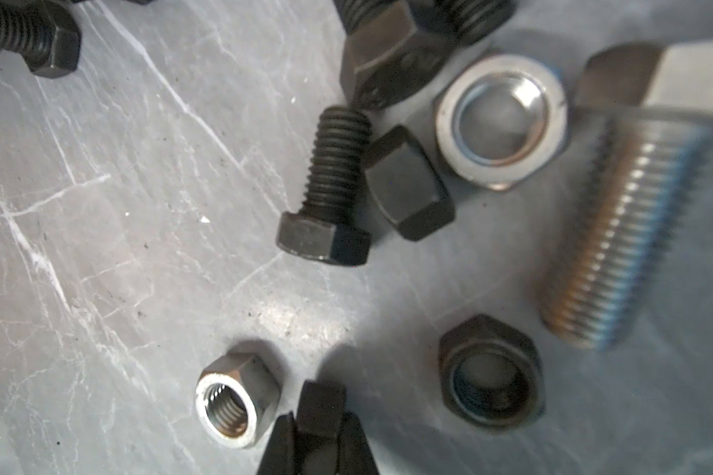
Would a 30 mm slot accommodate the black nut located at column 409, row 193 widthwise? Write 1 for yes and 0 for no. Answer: 1
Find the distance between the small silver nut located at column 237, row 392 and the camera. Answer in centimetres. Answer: That's 10.3 cm.
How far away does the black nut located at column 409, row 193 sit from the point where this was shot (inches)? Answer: 2.7 in.
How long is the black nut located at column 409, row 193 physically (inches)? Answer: Around 0.9 in long.
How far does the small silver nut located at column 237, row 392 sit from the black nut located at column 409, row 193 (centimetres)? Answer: approx 7.5 cm
